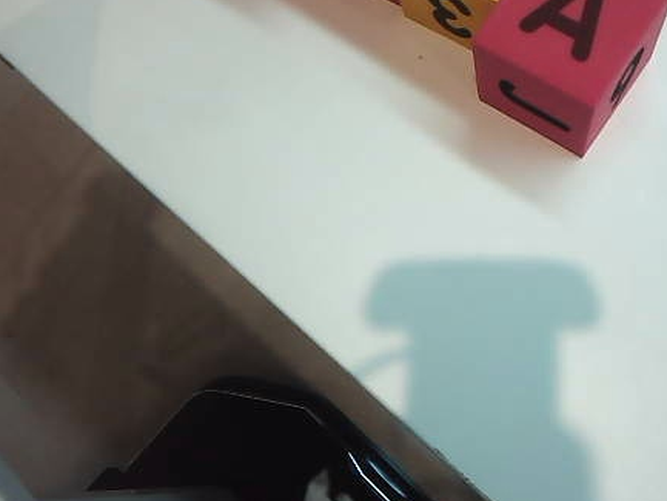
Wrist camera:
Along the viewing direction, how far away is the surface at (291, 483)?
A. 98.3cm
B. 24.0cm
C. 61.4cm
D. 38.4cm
A.
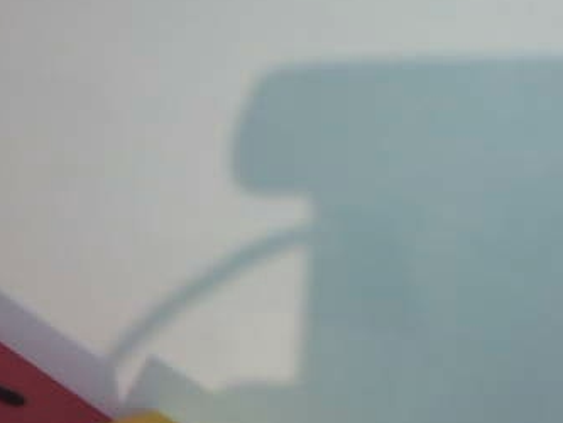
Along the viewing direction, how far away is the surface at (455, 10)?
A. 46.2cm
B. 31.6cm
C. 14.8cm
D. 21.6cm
C.
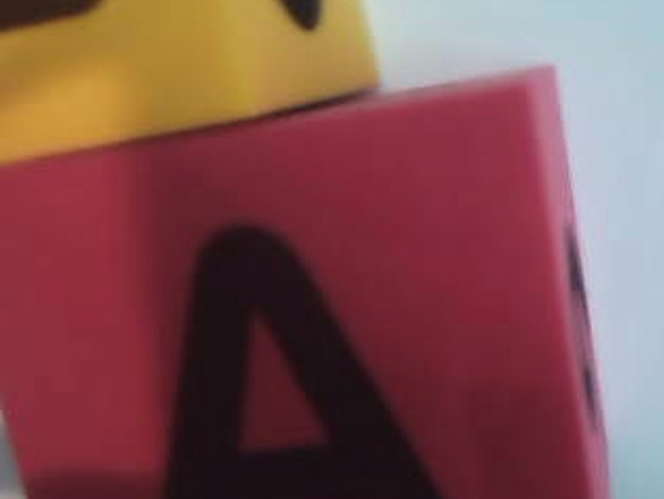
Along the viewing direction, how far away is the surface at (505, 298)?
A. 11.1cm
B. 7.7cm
B.
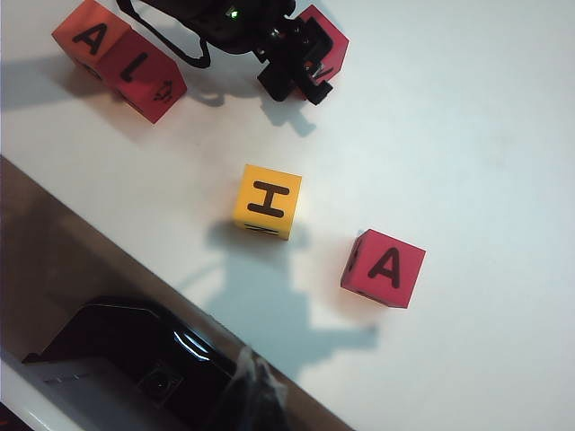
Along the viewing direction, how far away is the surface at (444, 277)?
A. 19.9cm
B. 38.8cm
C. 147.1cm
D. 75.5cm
B.
